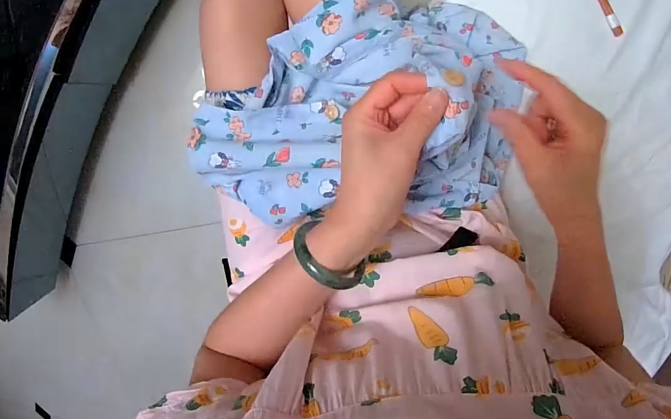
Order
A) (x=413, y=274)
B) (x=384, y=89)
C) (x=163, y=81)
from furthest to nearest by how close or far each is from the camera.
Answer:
(x=163, y=81)
(x=413, y=274)
(x=384, y=89)

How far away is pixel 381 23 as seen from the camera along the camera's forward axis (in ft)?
1.15

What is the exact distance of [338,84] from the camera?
398 mm

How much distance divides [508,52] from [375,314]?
33.8 centimetres

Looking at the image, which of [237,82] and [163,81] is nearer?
[237,82]

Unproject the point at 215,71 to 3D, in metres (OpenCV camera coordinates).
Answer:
(-0.135, -0.145, 0.393)

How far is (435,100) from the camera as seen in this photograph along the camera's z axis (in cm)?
26.7

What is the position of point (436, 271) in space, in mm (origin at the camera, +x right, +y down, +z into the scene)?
(98, 63, 373)

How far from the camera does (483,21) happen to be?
1.350 feet

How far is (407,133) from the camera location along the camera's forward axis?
26.8 cm

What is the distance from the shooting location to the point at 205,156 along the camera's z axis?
371 millimetres

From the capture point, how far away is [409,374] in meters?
0.28

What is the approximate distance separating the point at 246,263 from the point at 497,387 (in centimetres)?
33.8

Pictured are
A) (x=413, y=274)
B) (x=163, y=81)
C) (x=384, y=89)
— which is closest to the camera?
(x=384, y=89)

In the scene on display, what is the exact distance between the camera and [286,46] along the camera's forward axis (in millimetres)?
372

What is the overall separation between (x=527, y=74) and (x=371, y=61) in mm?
189

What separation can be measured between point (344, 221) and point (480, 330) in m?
0.15

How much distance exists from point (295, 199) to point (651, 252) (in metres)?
0.58

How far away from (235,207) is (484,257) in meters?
0.29

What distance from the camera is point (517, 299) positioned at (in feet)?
1.05

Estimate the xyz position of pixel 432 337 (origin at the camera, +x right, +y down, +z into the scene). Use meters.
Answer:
(0.080, 0.113, 0.319)

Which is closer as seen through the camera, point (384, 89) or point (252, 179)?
point (384, 89)
